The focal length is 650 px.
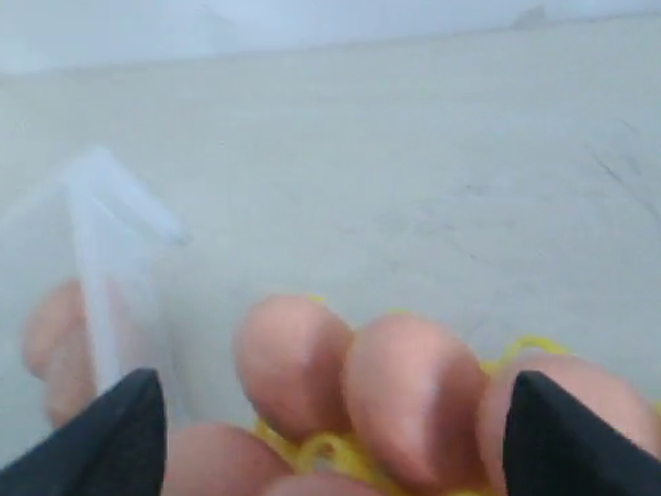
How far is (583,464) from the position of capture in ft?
0.289

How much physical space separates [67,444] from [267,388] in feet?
0.401

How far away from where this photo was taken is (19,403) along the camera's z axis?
1.258 ft

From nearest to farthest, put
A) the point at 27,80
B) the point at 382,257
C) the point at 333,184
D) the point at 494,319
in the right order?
the point at 494,319 → the point at 382,257 → the point at 333,184 → the point at 27,80

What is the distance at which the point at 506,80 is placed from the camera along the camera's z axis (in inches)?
13.67

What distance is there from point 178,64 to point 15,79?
0.367 metres

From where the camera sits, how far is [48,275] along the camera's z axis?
40.6 centimetres

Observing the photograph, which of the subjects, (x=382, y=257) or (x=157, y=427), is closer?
(x=157, y=427)

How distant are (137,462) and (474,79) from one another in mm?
308

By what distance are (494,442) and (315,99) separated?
32.1 centimetres

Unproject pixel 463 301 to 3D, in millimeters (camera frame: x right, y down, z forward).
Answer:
(54, 22, 267)

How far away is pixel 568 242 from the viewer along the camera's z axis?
0.259 meters

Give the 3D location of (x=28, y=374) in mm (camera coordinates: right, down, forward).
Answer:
(-180, 75, 398)

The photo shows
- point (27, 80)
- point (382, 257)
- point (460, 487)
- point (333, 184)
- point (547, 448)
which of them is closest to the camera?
point (547, 448)

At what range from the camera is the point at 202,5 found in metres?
0.516

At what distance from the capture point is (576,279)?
0.247 metres

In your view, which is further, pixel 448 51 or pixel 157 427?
pixel 448 51

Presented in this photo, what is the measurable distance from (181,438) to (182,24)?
435 millimetres

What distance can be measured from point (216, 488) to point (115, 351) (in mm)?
95

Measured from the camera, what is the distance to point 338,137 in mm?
395

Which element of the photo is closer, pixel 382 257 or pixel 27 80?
pixel 382 257

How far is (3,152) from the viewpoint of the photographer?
0.695 meters

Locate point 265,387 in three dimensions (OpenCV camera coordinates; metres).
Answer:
(-0.021, 0.044, 0.210)
